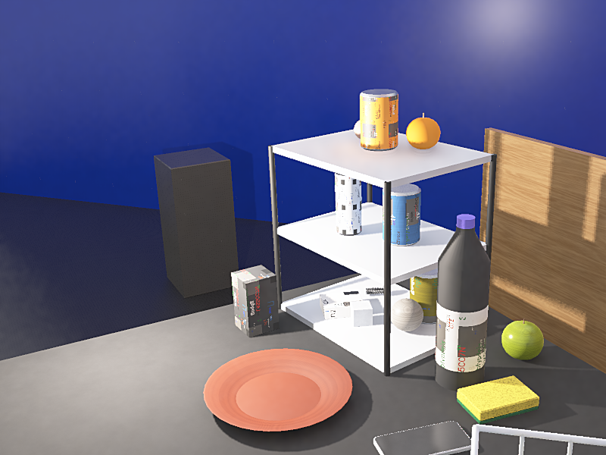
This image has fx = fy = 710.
Say which is more distant from the camera: the can at column 348, row 205 or the sponge at column 497, row 400.
A: the can
B: the sponge
Answer:
A
Say which is more distant from the camera: the point at column 85, row 283 or the box at column 255, row 300.
A: the point at column 85, row 283
B: the box at column 255, row 300
Answer:
A
Say which is more distant from the camera: the plate at column 277, row 390 or the point at column 293, row 298.
A: the point at column 293, row 298
B: the plate at column 277, row 390
Answer:
A
